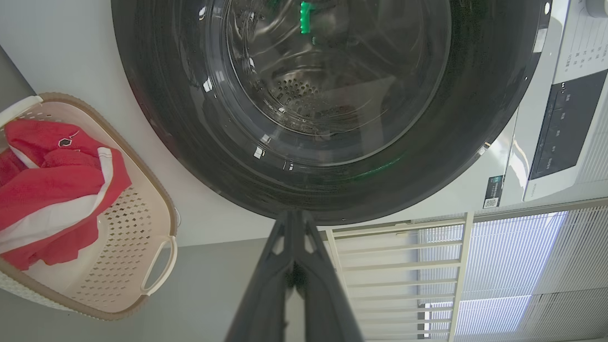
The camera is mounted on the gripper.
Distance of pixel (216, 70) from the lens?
16.0 in

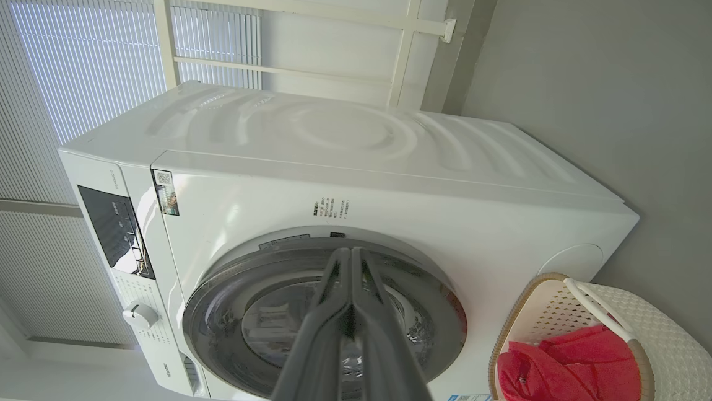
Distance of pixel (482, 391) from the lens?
25.0 in

